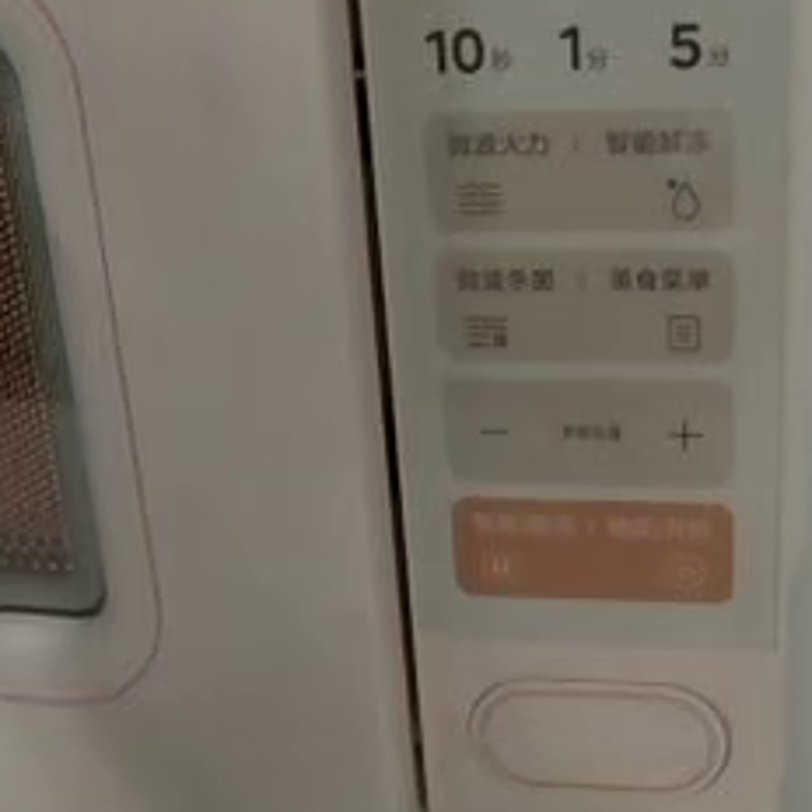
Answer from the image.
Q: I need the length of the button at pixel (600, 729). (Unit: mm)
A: close to 58 millimetres
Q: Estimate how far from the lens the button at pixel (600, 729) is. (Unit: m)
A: Maybe 0.306 metres.
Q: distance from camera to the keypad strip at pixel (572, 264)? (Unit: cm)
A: About 26.8 centimetres.
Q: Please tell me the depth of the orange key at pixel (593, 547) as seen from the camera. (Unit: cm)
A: Estimated at 29.0 centimetres.
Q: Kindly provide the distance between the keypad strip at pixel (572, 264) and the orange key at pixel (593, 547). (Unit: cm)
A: roughly 6.1 centimetres
